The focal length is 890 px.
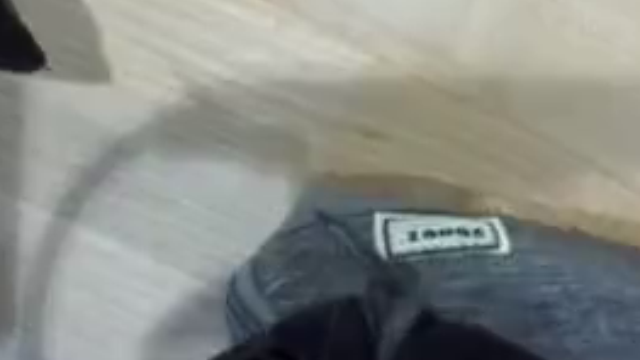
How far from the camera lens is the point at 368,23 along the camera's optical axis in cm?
29.3

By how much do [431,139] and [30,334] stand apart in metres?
0.146

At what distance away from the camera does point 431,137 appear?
0.294 meters

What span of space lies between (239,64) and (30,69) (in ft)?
0.254

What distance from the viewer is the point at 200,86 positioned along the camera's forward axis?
293mm

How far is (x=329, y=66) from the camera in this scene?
0.293 m

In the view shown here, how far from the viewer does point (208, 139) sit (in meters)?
0.293

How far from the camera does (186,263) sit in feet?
0.964

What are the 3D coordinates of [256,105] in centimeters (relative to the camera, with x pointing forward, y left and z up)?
(29.3, 2.0, 2.4)

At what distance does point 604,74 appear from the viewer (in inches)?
11.60

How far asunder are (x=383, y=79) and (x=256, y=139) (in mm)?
46

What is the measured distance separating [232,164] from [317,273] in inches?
2.88

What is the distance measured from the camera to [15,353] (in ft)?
0.964

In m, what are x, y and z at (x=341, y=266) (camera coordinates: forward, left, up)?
(0.233, -0.006, -0.023)

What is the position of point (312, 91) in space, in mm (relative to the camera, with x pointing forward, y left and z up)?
(293, 2, 28)

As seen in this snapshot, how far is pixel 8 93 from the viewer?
29.2 centimetres
